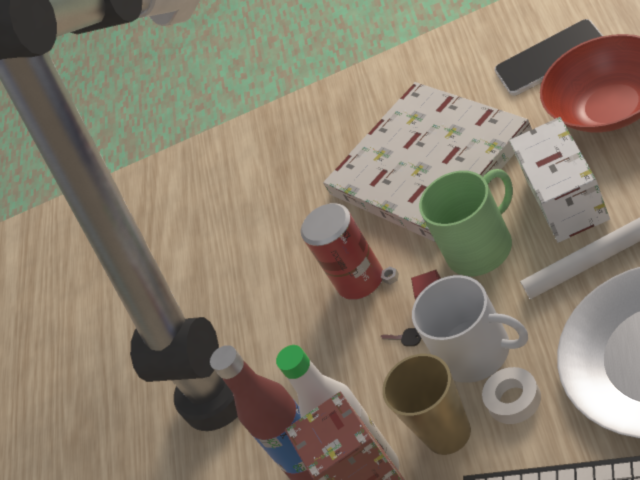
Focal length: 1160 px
Q: Depth of the cup at [421, 392] from the viewer?
(a) 1.29 meters (b) 0.71 meters
A: (a)
Q: Distance from the bottle at [262, 409] to the cup at [421, 392]?
(a) 0.62 meters (b) 0.19 meters (c) 0.34 meters (d) 1.12 meters
A: (b)
Q: Which one is closer up, the bowl at [595, 84] or the bottle at [262, 409]?
(a) the bottle (b) the bowl
A: (a)
Q: Of pixel [132, 189] and pixel [591, 64], which is a longer way from the camera?
(a) pixel [132, 189] (b) pixel [591, 64]
A: (a)
Q: Distance of the mug at [474, 234] from the lens?
(a) 4.26 meters (b) 1.38 meters (c) 2.42 meters
A: (b)
Q: Is pixel [506, 473] nearer the camera than pixel [234, 167] is?
(a) No (b) Yes
A: (b)
Q: How far do you reckon the bowl at [595, 84] is from the mug at [474, 234]?
(a) 0.08 meters (b) 0.32 meters (c) 0.66 meters (d) 0.16 meters
A: (b)
